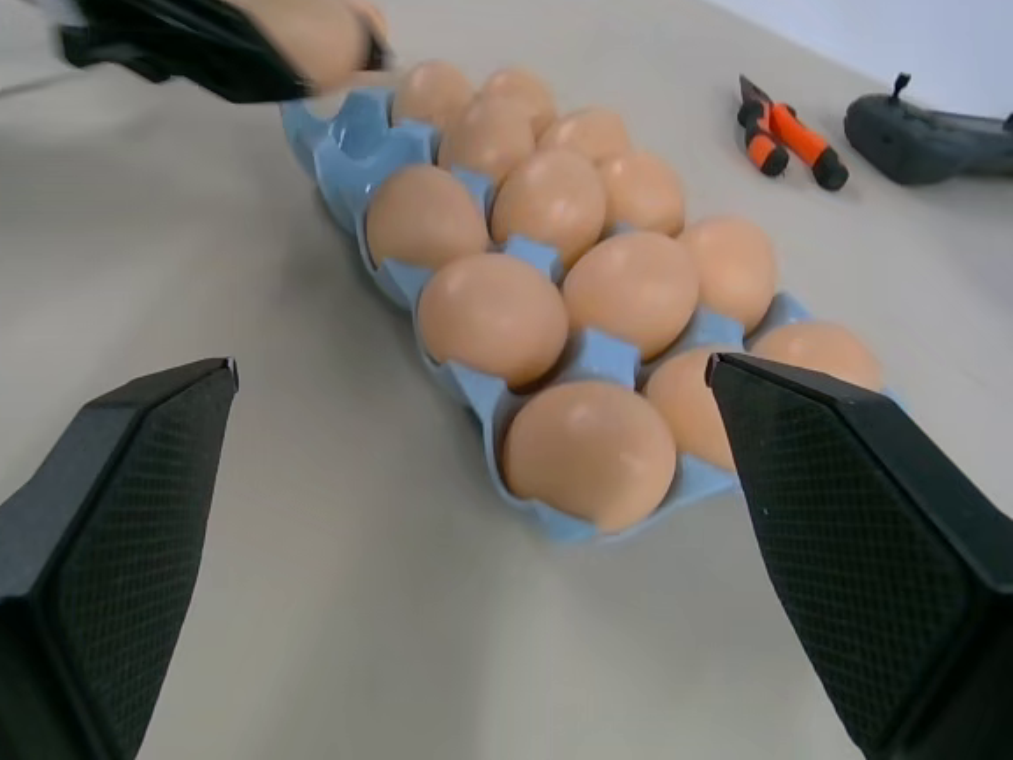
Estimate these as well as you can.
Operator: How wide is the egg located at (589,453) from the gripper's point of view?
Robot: 4.2 centimeters
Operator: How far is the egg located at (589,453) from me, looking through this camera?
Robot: 17.5 centimeters
